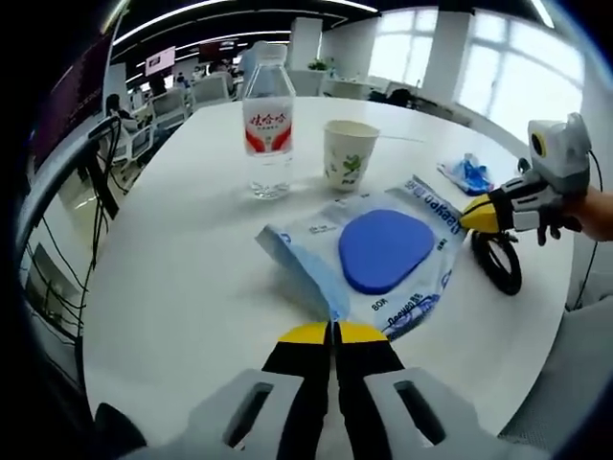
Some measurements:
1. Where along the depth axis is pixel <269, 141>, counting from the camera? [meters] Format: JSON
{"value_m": 0.181}
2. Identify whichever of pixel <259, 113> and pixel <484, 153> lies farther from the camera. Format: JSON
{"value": "pixel <484, 153>"}
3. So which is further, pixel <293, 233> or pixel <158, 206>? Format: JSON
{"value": "pixel <158, 206>"}
